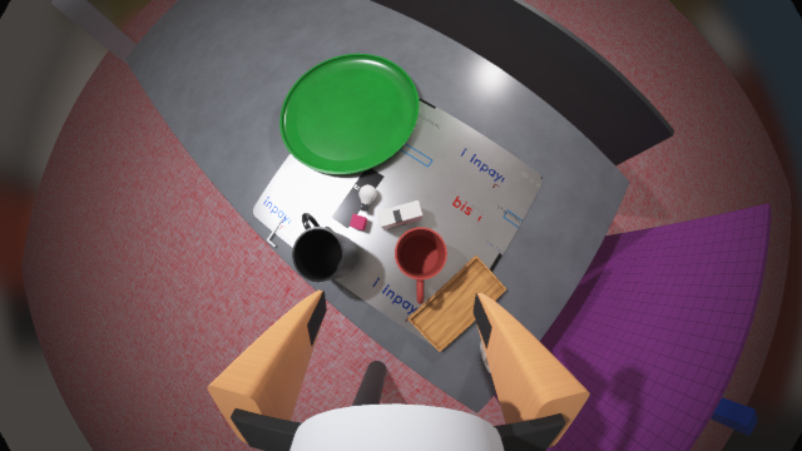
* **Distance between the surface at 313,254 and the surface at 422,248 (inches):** 7.3
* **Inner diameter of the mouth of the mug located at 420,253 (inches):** 2.7
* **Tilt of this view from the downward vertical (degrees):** 7
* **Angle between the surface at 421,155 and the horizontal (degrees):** 0
